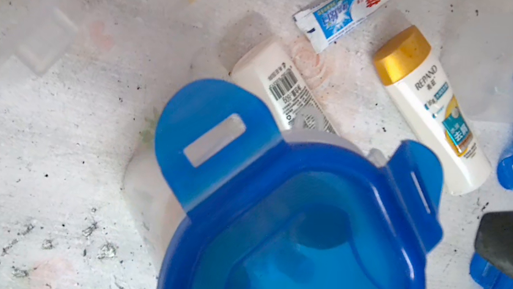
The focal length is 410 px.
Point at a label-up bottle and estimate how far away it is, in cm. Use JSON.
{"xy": [409, 68], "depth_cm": 27.5}
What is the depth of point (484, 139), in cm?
33.0
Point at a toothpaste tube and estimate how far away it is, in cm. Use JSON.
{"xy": [328, 22], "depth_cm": 26.6}
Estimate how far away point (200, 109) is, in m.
0.11
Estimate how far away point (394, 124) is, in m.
0.30
